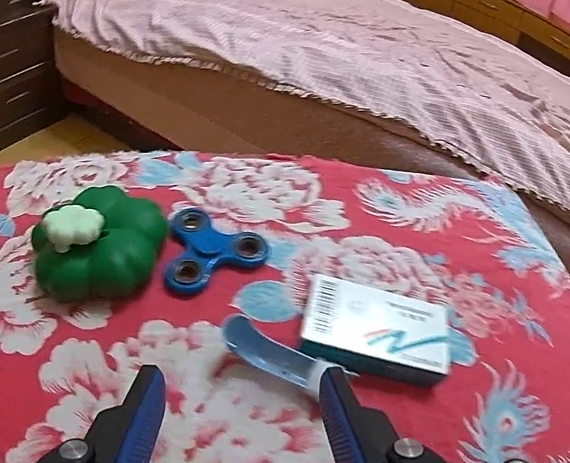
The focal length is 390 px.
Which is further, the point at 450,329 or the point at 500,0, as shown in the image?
the point at 500,0

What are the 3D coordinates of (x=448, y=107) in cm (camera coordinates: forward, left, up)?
(68.1, -32.0, 24.7)

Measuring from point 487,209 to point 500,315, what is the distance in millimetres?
138

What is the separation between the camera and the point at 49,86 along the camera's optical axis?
1.255 meters

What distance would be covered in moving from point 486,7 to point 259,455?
10.083ft

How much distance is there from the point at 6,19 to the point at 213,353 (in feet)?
5.021

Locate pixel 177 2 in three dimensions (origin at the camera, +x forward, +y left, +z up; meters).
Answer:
(1.027, 0.311, 0.727)

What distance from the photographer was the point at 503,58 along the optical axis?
1.287m

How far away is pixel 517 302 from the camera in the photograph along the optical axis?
0.271 meters

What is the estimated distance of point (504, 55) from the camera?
136.5 cm

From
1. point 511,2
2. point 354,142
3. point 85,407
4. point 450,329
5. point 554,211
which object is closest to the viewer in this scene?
point 85,407

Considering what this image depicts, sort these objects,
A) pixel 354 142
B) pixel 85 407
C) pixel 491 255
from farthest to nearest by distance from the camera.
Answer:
pixel 354 142
pixel 491 255
pixel 85 407

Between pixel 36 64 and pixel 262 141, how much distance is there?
103.5cm

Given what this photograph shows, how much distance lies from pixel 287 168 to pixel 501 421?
0.264 m

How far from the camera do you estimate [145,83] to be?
3.251 ft

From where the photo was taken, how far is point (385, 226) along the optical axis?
30.7cm

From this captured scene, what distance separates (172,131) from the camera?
1.032 m

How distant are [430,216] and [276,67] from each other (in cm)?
59.0

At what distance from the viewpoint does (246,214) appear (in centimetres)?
29.1

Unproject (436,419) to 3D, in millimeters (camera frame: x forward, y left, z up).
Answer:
(192, -90, -105)

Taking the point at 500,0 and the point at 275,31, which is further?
the point at 500,0

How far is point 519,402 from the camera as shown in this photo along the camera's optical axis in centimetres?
20.5

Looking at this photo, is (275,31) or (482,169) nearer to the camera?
(482,169)
